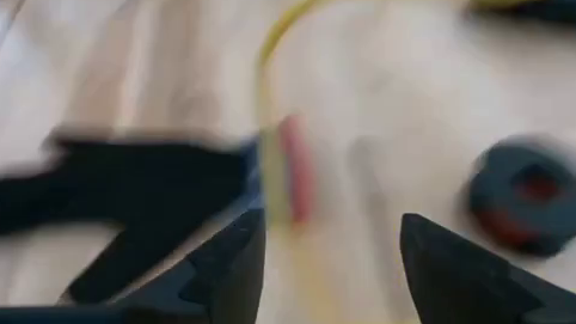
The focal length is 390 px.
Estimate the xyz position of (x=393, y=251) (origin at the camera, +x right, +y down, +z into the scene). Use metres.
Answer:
(0.063, 0.054, 0.229)

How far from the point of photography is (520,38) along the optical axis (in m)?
0.335

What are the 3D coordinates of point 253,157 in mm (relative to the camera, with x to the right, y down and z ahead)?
(-22, -3, 257)

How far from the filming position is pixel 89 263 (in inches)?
9.40

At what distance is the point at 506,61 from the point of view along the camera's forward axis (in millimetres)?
319

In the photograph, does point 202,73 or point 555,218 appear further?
point 202,73

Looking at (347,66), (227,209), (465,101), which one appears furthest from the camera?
(347,66)

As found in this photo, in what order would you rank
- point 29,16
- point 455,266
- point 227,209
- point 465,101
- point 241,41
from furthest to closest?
point 29,16 → point 241,41 → point 465,101 → point 227,209 → point 455,266

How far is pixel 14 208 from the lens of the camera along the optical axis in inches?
9.50

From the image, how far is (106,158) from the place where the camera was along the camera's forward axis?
0.271 metres

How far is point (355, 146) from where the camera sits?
27.8 cm

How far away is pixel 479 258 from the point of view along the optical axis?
2.99 inches

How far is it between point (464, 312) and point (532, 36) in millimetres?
352

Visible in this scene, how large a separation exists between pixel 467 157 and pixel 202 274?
24.3 centimetres

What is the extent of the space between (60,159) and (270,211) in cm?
16.4

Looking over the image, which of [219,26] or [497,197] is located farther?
[219,26]

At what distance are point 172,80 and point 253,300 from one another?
27.7 centimetres

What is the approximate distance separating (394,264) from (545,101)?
0.609 ft

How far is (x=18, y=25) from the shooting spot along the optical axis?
39.7 centimetres

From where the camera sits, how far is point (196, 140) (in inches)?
10.56

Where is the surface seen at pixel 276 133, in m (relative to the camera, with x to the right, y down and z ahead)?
(-0.008, -0.020, 0.268)

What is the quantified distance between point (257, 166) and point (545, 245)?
17.2cm

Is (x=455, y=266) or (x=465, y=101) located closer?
(x=455, y=266)
